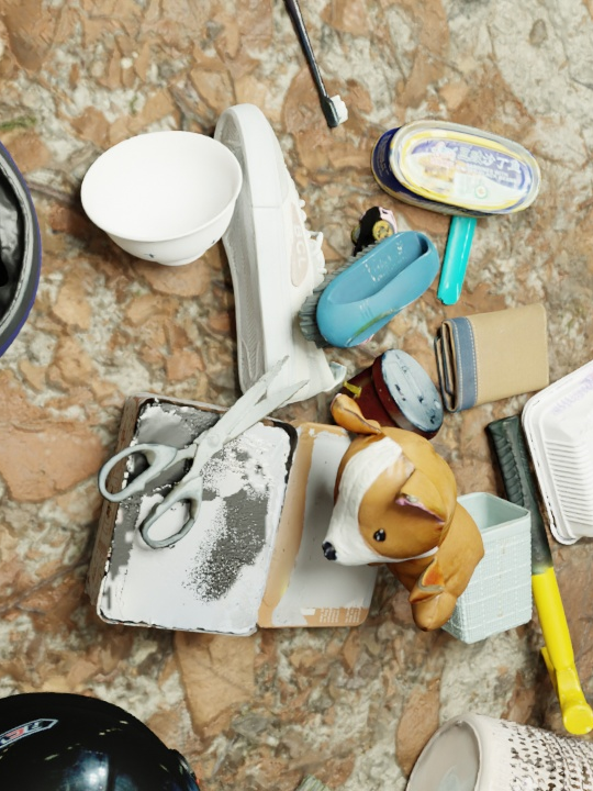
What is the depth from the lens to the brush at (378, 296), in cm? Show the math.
Opposite edges: (308, 340), (429, 238)
Physical span across the line of sight ≈ 12.4 cm
Apparent span = sqrt((429 - 308)^2 + (340 - 238)^2) = 158 px
Focal length ≈ 1010 px
Depth = focal length * physical span / apparent span = 1010 * 12.4 / 158 = 79.3 cm
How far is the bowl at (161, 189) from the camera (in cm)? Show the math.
Opposite edges: (79, 191), (240, 191)
Physical span across the line of sight ≈ 12.2 cm
Apparent span = 240 - 79 = 161 px
Depth = focal length * physical span / apparent span = 1010 * 12.2 / 161 = 76.5 cm
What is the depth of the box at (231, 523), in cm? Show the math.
Opposite edges: (88, 569), (377, 569)
Physical span across the line of sight ≈ 24.0 cm
Apparent span = 377 - 88 = 289 px
Depth = focal length * physical span / apparent span = 1010 * 24.0 / 289 = 83.9 cm
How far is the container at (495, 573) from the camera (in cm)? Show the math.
Opposite edges: (489, 492), (470, 643)
Physical span across the line of sight ≈ 14.2 cm
Apparent span = sqrt((489 - 470)^2 + (643 - 492)^2) = 152 px
Depth = focal length * physical span / apparent span = 1010 * 14.2 / 152 = 94.4 cm
